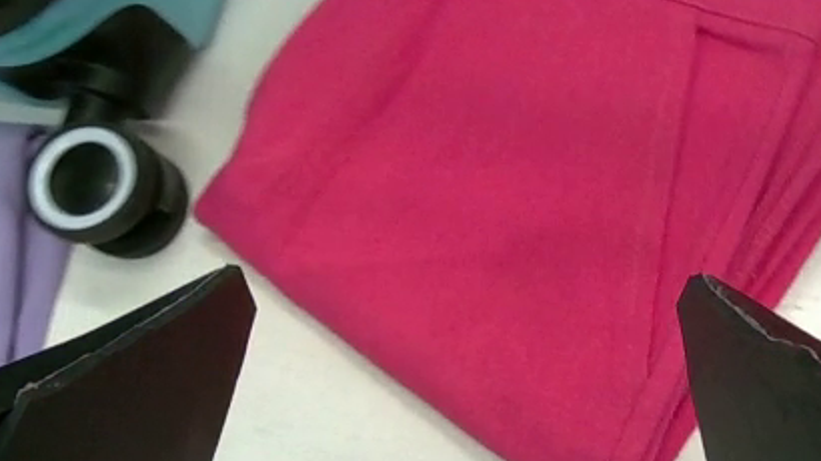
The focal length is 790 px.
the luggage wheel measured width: 6.7 centimetres.
